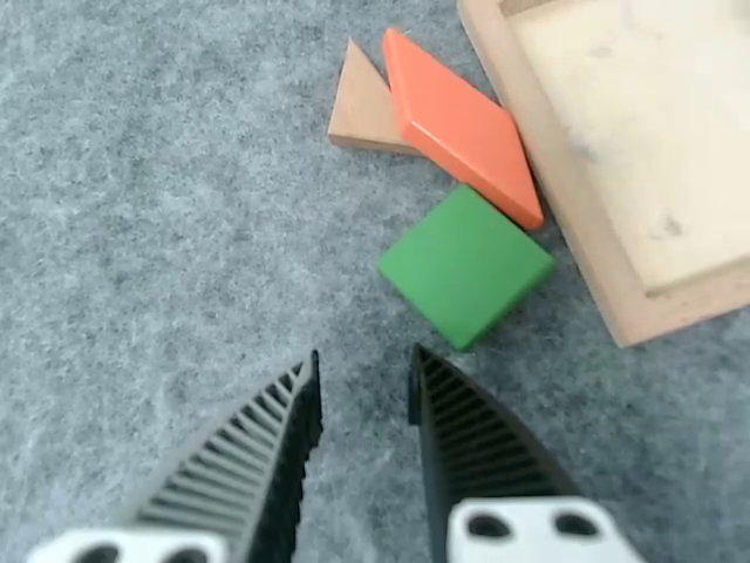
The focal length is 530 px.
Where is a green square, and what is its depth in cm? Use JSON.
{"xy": [464, 264], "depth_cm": 13.5}
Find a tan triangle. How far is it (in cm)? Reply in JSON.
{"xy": [363, 117], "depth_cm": 15.4}
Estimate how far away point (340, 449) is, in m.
0.14
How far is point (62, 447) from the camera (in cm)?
15.3
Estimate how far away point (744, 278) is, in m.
0.13
